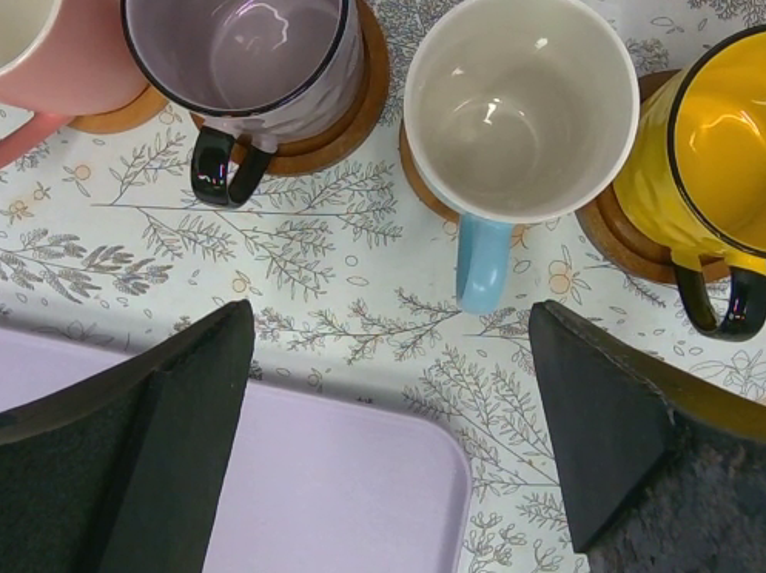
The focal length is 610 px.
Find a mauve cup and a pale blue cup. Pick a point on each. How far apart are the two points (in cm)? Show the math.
Mauve cup: at (239, 11), depth ≈ 30.2 cm
Pale blue cup: at (520, 111), depth ≈ 30.9 cm
Offset across the image ≈ 15.1 cm
Depth offset = 30.9 - 30.2 = 0.7 cm
Total distance = sqrt(offset across the image^2 + depth offset^2) = sqrt(15.1^2 + 0.7^2) = 15.1 cm
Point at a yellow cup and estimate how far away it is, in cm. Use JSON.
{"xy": [752, 168], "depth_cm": 29.7}
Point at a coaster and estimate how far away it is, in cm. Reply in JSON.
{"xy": [606, 225], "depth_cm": 30.6}
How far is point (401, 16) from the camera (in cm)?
32.1
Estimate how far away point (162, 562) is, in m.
0.093
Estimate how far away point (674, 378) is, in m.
0.094
